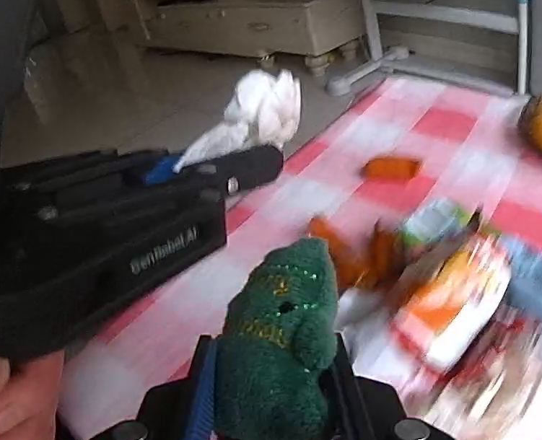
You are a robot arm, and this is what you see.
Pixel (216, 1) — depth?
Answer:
179.8 cm.
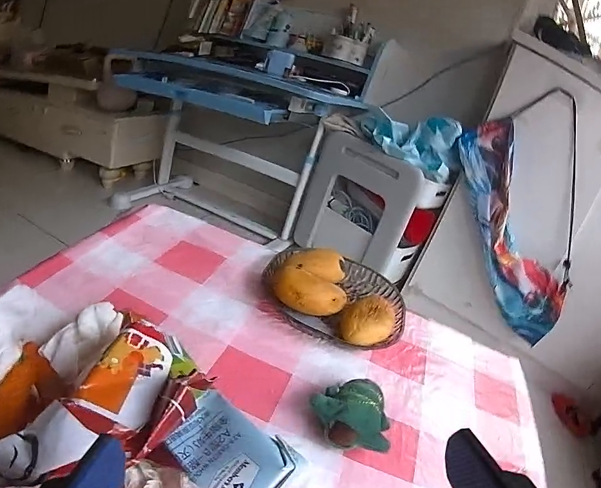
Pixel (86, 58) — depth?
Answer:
141.4 cm.
